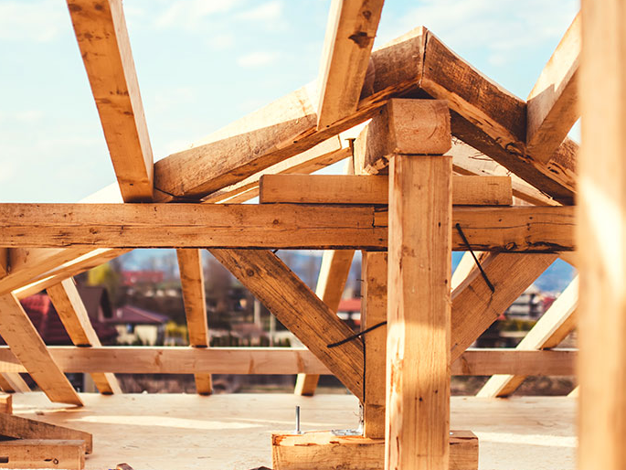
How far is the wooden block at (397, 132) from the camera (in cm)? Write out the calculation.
Opposite edges: (355, 151), (450, 122)
True size ~ 34.9 cm
Size in pixels = sqrt((450 - 355)**2 + (151 - 122)**2) = 99 px
Focal length ~ 740 px
Distance from the camera = focal length * true size / size in pixels = 740 * 34.9 / 99 = 260.9 cm
